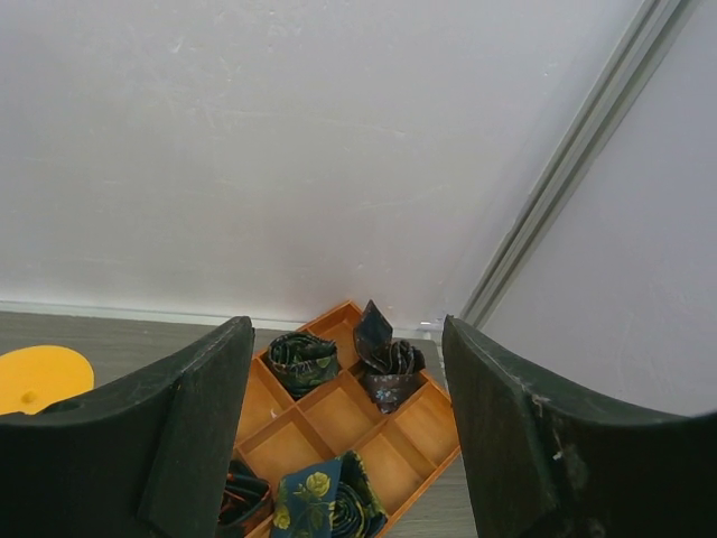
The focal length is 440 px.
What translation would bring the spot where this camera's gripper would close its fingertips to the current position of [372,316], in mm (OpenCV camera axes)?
(29, 40, 451)

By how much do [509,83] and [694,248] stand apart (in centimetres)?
23.0

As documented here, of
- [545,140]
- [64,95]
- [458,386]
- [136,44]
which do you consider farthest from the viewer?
[545,140]

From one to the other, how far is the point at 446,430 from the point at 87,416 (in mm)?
578

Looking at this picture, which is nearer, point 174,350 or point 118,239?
point 118,239

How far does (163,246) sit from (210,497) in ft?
1.70

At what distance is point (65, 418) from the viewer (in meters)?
0.06

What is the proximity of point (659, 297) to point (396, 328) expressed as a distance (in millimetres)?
402

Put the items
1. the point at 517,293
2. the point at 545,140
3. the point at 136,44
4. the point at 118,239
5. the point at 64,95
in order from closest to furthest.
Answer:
1. the point at 136,44
2. the point at 64,95
3. the point at 545,140
4. the point at 118,239
5. the point at 517,293

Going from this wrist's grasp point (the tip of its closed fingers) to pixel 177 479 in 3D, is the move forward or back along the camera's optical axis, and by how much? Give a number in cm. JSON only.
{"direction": "back", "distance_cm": 6.2}

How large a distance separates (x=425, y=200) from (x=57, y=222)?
453mm

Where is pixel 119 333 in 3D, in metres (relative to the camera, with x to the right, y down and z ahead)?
(-0.325, 0.083, 0.610)

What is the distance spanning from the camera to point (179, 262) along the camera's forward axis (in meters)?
0.59

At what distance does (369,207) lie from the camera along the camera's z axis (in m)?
0.55

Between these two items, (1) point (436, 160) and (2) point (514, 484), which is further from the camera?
(1) point (436, 160)

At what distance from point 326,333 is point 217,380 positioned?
1.828 ft

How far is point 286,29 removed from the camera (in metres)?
0.40

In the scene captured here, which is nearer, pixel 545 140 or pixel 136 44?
pixel 136 44

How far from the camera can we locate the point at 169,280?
24.35 inches

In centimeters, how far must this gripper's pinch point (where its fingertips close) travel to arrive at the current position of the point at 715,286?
34.5

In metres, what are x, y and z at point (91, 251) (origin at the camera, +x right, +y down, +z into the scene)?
(-0.341, -0.029, 0.570)

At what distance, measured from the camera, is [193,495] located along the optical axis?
96 millimetres

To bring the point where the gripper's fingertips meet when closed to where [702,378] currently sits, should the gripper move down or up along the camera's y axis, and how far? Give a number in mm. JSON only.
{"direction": "down", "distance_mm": 65}

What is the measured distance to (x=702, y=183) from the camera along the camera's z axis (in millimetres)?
359

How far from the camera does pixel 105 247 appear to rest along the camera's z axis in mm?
567

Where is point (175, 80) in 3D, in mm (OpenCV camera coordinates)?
(-172, -188, 424)

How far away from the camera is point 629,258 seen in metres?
0.42
